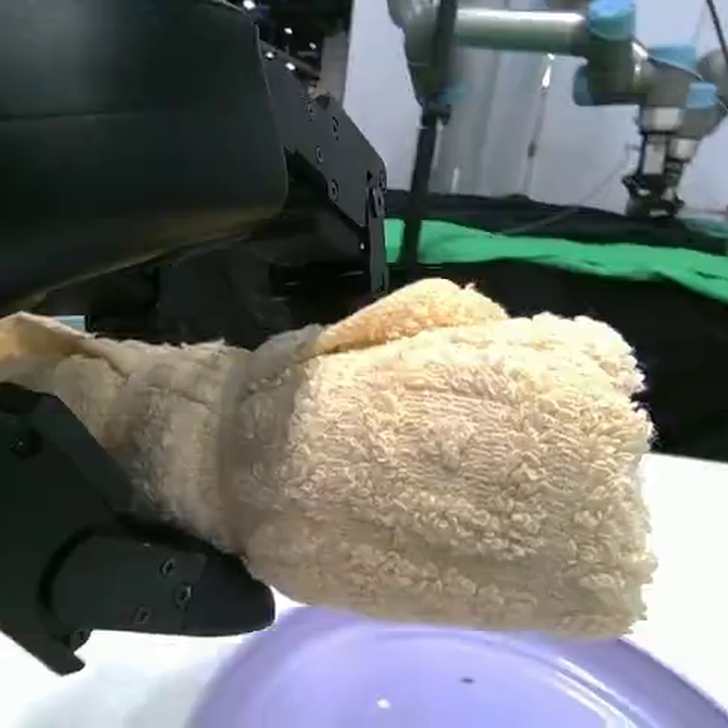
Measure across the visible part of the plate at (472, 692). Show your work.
Real size: about 17.5 cm
Edges: (219, 667), (669, 667)
Size in the image = 669 - 219 = 450 px
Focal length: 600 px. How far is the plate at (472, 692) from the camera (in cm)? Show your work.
Distance from the camera = focal length * real size / size in the image = 600 * 17.5 / 450 = 23.3 cm
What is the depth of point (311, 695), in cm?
23.0
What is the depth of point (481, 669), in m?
0.245
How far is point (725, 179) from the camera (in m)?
1.338
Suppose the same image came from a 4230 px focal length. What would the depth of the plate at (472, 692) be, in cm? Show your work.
Distance from the camera = focal length * real size / size in the image = 4230 * 17.5 / 450 = 164.5 cm
